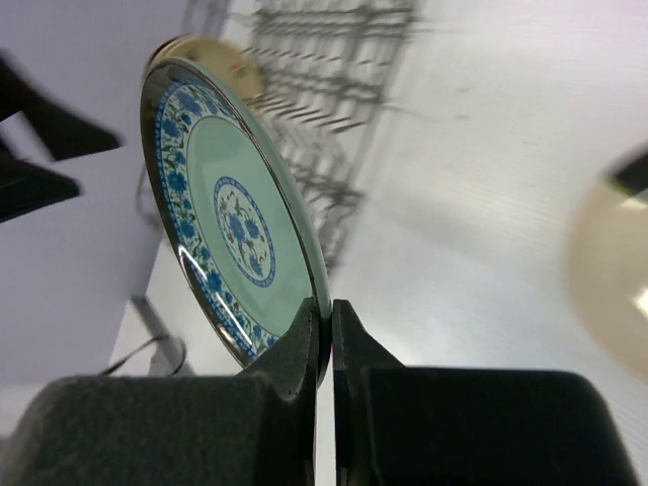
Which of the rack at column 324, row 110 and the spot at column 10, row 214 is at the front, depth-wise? The spot at column 10, row 214.
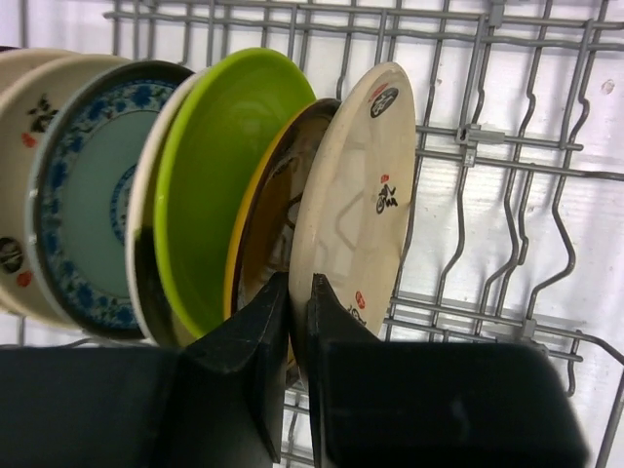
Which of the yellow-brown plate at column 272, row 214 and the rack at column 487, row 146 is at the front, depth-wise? The yellow-brown plate.
